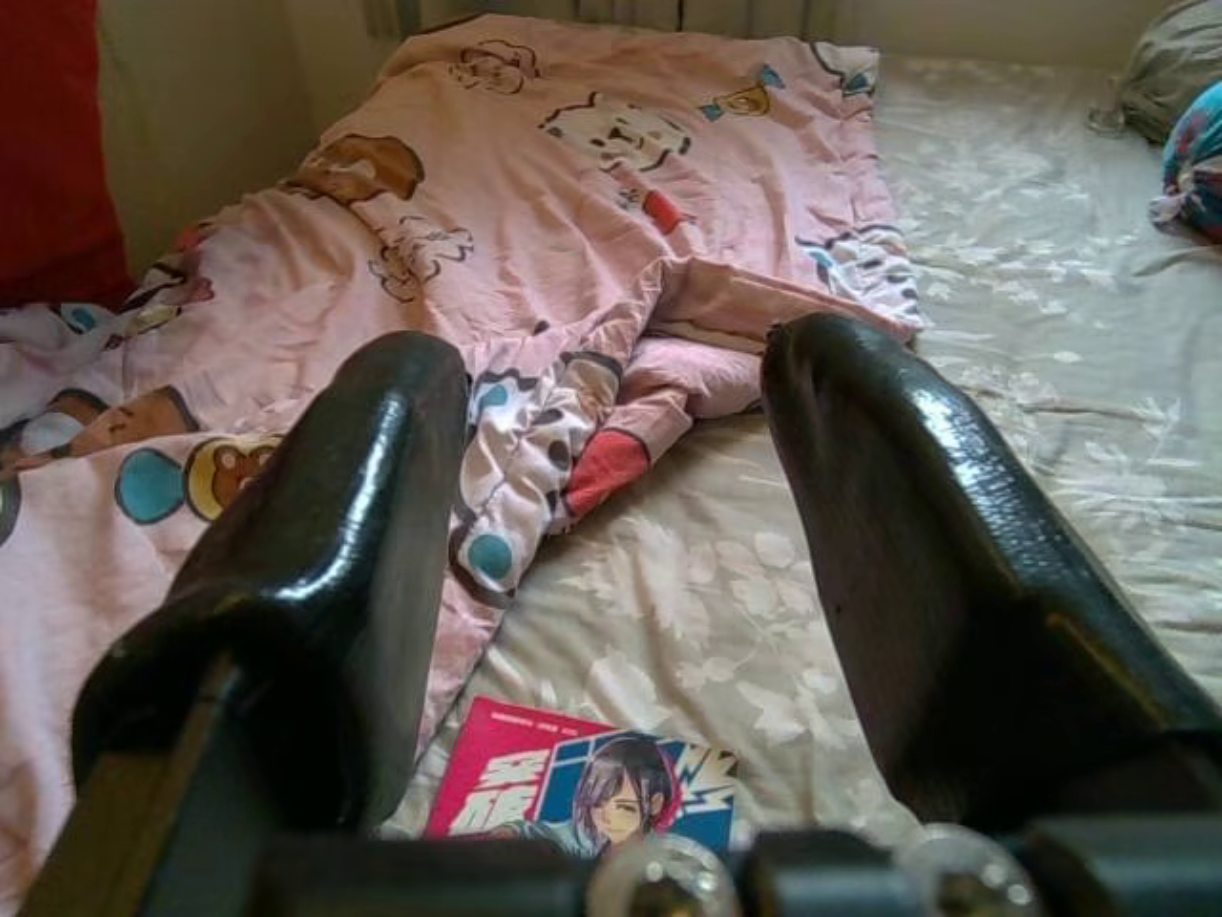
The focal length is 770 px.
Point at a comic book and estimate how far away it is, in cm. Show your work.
Location: (575, 784)
Opposite edges: (447, 766), (734, 801)
Size in pixels = sqrt((734 - 447)^2 + (801 - 766)^2) = 289 px
Actual size ≈ 15.0 cm
Depth = focal length * actual size / size in pixels = 770 * 15.0 / 289 = 40.0 cm
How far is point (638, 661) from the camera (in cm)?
45.8
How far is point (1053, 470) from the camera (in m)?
0.593
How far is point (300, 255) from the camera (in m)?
0.727
